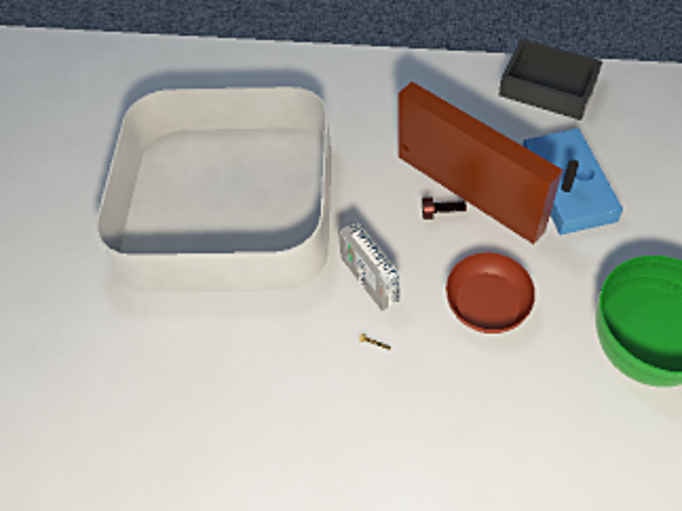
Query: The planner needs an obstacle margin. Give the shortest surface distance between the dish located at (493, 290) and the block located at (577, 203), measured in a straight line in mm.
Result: 67
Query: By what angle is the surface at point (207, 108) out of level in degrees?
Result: 90
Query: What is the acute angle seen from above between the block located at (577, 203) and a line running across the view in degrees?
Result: 78
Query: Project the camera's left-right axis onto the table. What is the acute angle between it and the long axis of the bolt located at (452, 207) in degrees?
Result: 1
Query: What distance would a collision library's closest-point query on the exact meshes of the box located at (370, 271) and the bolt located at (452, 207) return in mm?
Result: 70
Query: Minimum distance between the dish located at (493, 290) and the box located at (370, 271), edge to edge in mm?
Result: 42
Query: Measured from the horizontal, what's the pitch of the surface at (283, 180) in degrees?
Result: 0
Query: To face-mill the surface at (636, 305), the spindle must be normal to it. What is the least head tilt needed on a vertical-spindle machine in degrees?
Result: 0
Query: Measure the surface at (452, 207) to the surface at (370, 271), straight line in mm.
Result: 130
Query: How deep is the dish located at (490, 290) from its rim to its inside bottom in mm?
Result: 19
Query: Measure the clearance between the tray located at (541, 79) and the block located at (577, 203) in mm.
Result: 34
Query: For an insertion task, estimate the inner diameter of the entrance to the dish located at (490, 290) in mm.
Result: 80
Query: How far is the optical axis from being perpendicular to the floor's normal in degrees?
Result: 58
